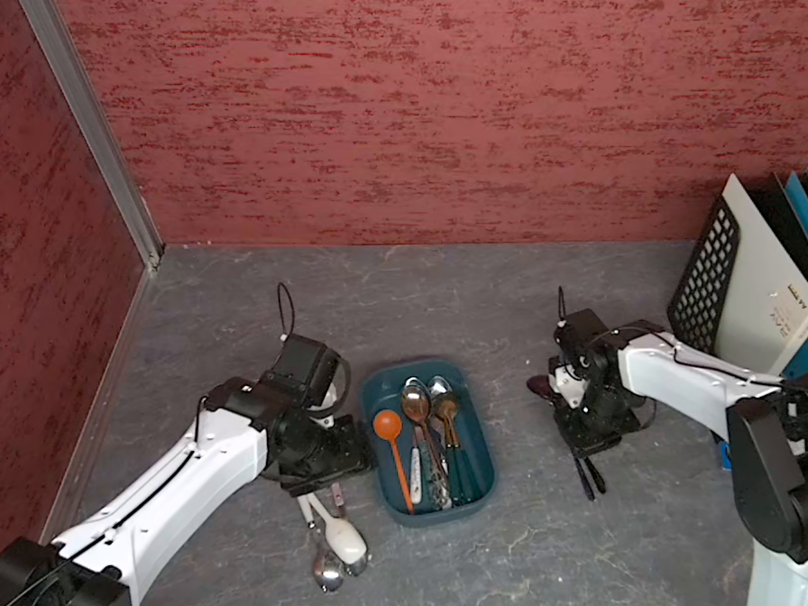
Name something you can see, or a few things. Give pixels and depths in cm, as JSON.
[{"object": "purple iridescent spoon", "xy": [546, 384], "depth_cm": 96.8}, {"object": "white handle steel spoon", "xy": [417, 401], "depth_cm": 99.0}, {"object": "white handled steel spoon", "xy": [328, 573], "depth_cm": 85.4}, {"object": "orange plastic spoon", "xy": [389, 426], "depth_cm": 98.2}, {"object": "black folder", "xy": [773, 196], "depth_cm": 88.9}, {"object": "teal plastic storage box", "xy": [382, 384], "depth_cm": 96.5}]
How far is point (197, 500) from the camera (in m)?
0.51
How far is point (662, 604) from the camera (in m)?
0.84
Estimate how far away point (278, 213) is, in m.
1.21
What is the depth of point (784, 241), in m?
0.82
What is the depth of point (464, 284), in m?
1.18
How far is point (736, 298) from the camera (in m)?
0.94
